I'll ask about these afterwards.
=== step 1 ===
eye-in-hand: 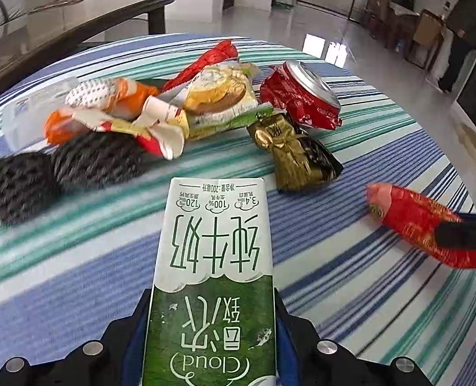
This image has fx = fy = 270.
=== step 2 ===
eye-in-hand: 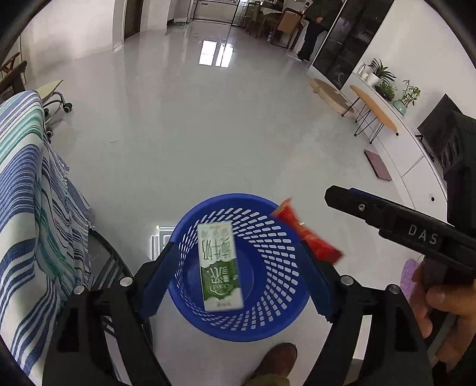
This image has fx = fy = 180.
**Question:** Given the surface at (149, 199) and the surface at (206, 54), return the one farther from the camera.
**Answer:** surface at (206, 54)

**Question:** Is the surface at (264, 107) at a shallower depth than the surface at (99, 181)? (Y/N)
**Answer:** N

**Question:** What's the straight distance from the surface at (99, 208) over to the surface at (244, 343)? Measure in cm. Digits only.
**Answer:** 61.6

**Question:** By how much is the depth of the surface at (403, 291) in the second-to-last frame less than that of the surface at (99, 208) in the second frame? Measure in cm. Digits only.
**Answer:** 31.8

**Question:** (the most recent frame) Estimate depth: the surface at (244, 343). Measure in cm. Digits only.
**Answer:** 41.0

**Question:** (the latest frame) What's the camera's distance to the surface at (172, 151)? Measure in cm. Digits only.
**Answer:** 66.7

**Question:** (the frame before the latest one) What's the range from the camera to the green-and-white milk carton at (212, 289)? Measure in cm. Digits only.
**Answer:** 9.9

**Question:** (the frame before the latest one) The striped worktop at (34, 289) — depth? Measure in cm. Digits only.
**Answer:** 12.3

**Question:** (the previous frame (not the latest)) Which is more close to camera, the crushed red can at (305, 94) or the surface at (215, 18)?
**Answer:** crushed red can at (305, 94)

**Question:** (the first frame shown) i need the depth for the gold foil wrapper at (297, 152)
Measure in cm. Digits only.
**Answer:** 20.4

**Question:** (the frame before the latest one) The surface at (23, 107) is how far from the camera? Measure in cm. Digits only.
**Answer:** 19.9

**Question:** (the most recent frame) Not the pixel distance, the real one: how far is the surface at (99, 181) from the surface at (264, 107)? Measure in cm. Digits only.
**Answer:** 97.2

